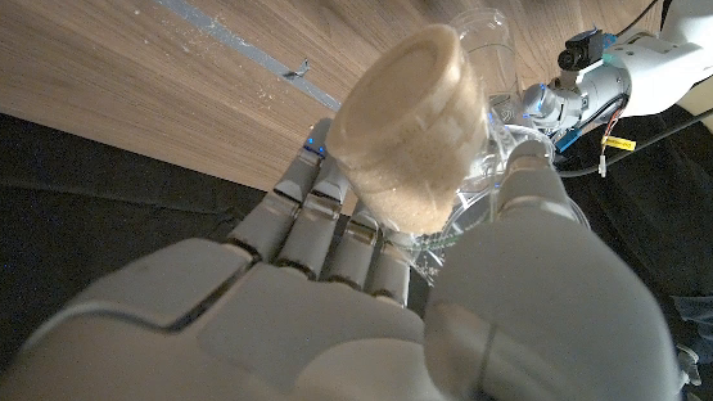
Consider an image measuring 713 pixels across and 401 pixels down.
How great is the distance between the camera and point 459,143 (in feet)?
0.32

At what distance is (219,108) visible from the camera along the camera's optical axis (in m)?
0.46

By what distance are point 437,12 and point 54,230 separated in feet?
1.89

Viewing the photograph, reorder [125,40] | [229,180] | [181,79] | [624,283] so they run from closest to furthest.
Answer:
[624,283]
[125,40]
[181,79]
[229,180]

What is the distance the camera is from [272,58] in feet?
1.35

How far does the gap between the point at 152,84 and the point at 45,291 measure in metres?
0.27

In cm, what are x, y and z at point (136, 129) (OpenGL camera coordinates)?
(-33.4, 10.0, -46.9)

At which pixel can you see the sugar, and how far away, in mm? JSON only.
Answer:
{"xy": [410, 135], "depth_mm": 93}

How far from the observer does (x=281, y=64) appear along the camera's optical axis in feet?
1.39

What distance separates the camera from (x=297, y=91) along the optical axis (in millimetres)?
463

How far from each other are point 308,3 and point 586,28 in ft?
1.46

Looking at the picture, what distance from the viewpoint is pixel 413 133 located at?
0.09 meters

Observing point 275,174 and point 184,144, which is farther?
point 275,174

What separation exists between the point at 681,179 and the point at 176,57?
1.05 m

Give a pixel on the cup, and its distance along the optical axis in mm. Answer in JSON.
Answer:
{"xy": [455, 180], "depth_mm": 101}

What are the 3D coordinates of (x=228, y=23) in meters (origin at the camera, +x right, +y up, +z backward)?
(-0.153, 0.196, -0.368)

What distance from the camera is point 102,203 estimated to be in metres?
0.45

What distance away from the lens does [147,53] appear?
38.2 centimetres

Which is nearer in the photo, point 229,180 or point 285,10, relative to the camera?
point 285,10
